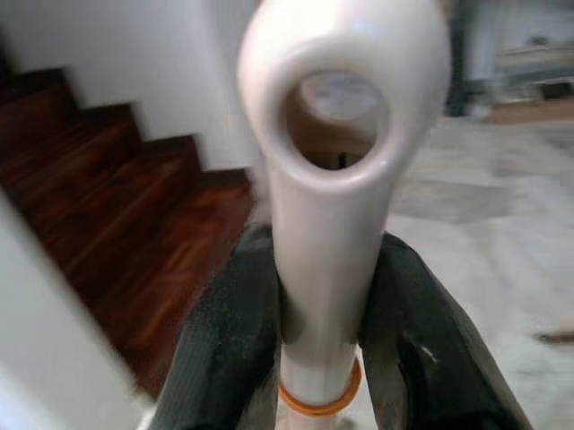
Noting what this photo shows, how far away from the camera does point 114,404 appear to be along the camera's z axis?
2.564 ft

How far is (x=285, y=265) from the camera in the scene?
0.070 metres

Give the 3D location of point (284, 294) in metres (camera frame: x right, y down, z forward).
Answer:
(-0.001, 0.016, 0.074)

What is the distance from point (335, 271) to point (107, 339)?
0.987 metres

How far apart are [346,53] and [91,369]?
880 mm

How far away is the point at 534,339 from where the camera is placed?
0.886m

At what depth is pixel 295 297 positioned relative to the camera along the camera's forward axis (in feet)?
0.241

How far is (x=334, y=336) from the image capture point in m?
0.082

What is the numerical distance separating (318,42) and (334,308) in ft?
0.173

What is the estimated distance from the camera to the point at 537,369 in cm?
84.2

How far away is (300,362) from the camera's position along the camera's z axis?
0.089 meters

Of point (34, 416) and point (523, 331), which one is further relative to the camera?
point (523, 331)

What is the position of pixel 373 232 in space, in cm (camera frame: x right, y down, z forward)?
(1.5, 0.3, 6.7)

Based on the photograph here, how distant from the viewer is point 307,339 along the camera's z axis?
0.082m

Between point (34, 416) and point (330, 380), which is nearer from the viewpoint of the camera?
point (330, 380)

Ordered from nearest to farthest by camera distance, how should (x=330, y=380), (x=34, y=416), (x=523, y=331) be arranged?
(x=330, y=380), (x=34, y=416), (x=523, y=331)

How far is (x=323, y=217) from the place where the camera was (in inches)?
2.39

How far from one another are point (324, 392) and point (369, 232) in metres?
0.057

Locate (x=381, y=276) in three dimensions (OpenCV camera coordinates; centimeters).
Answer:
(1.9, 1.3, 7.6)

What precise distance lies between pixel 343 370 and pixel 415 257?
0.125ft

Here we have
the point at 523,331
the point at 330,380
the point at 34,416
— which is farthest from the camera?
the point at 523,331

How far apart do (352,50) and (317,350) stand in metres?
0.066
